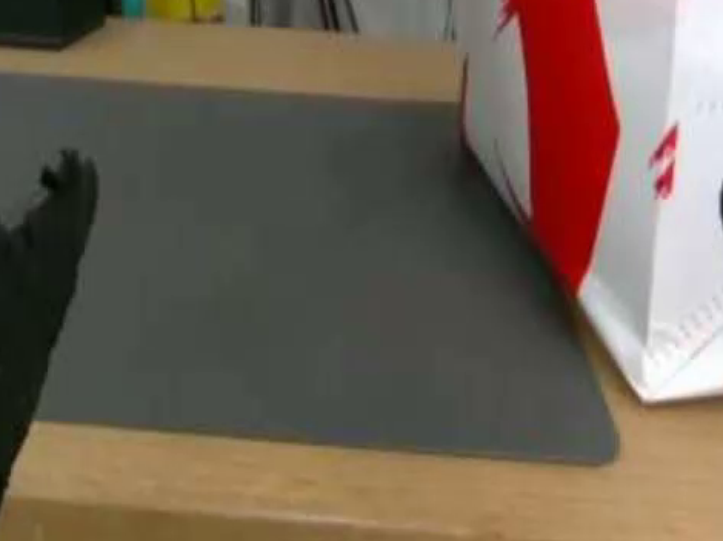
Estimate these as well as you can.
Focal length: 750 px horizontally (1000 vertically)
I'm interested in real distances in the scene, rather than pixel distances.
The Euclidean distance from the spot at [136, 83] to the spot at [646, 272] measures 48.1 cm.
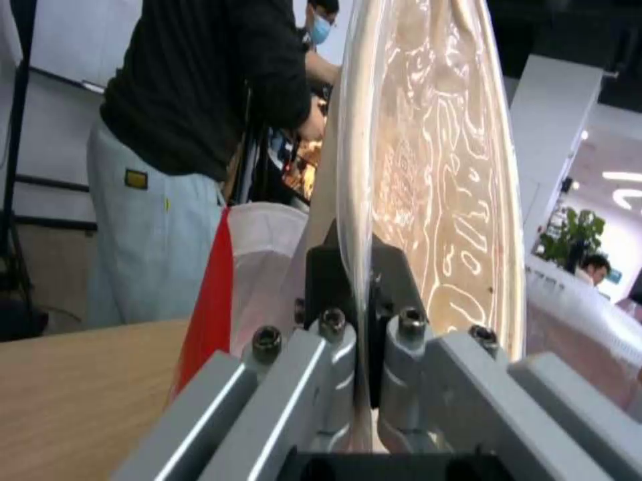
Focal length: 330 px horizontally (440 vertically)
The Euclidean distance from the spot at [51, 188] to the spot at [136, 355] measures 226.4 cm.
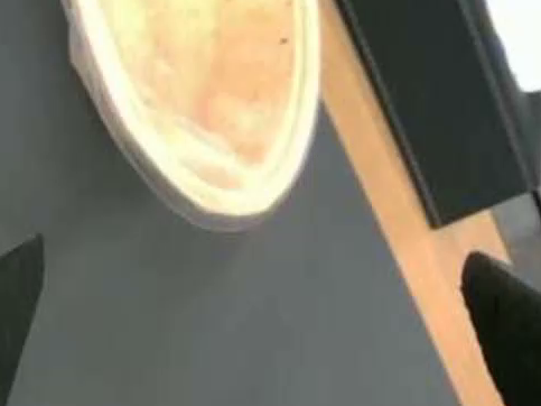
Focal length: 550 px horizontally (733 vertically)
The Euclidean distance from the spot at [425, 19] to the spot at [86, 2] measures 33.5 cm.
